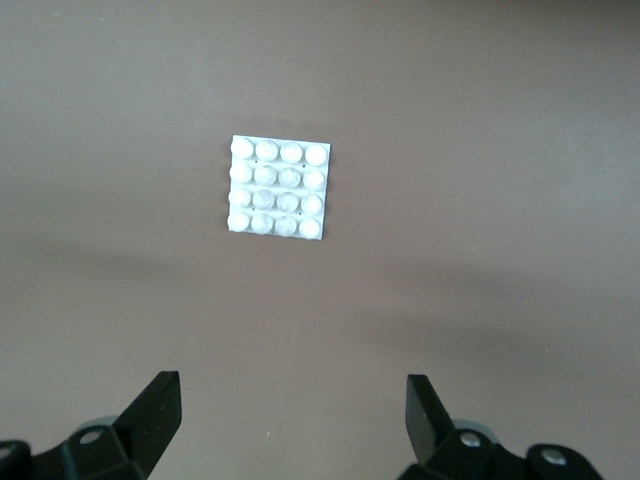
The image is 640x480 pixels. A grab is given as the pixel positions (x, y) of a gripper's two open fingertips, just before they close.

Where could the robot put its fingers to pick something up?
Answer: [[288, 198], [294, 133]]

